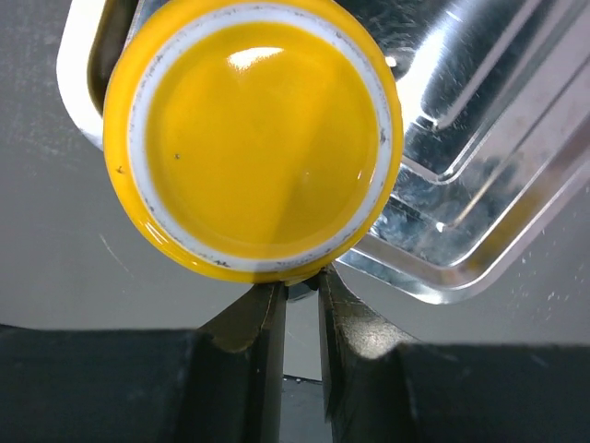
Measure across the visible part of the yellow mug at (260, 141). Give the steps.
True size ≈ 7.8 cm
Edge pixels: (104, 141), (401, 141)
Size in pixels = 401 − 104 = 297 px
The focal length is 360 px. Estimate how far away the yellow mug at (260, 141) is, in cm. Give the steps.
Depth = focal length × true size ÷ size in pixels = 360 × 7.8 ÷ 297 = 9.5 cm
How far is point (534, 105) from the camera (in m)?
0.187
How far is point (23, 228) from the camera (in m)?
0.195
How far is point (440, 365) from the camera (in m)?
0.032
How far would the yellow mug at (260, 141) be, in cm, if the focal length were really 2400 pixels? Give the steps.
Depth = focal length × true size ÷ size in pixels = 2400 × 7.8 ÷ 297 = 63.0 cm
